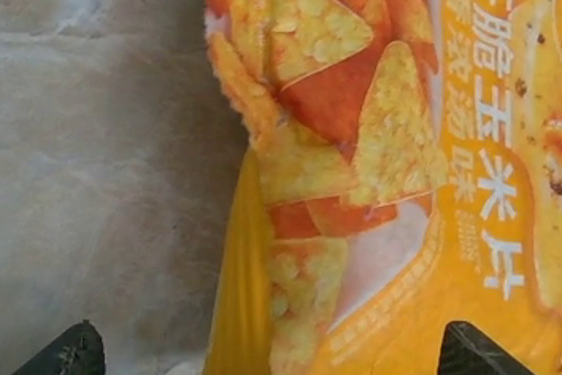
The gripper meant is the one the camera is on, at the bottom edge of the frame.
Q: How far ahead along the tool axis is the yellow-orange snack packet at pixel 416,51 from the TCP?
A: 0.050 m
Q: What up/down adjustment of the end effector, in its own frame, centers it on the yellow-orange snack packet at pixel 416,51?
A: up: 0.032 m
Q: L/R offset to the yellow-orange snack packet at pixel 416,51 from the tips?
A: right: 0.030 m
